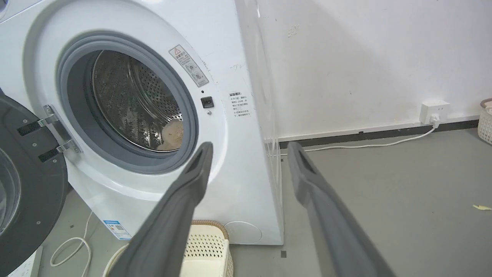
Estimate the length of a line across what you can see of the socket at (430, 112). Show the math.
Real span: about 11.2 cm
Opposite edges: (420, 112), (448, 112)
Span in pixels = 448 - 420 = 28 px
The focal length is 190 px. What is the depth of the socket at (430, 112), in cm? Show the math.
Distance from the camera = focal length * real span / span in pixels = 190 * 11.2 / 28 = 76.0 cm
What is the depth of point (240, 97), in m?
0.340
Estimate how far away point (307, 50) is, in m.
0.778
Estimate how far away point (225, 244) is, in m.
0.446
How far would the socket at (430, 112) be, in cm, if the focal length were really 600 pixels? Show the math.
Distance from the camera = focal length * real span / span in pixels = 600 * 11.2 / 28 = 240.0 cm
